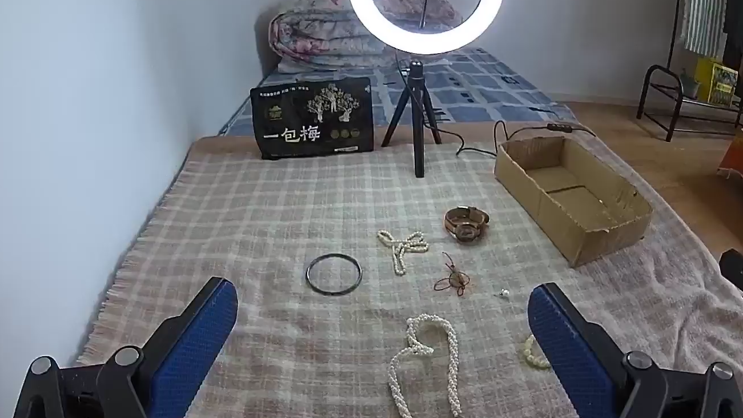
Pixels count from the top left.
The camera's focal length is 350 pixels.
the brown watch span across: 62 millimetres
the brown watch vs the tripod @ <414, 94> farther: the tripod
